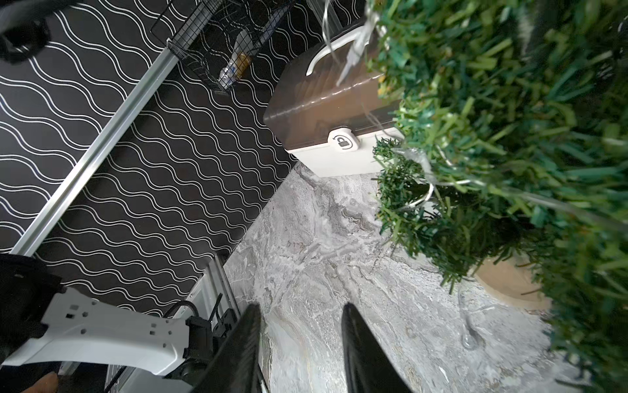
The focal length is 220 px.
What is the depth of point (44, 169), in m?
0.434
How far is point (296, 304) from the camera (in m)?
0.450
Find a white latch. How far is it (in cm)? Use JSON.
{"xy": [341, 138], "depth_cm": 37.9}
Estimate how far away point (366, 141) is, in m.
0.395
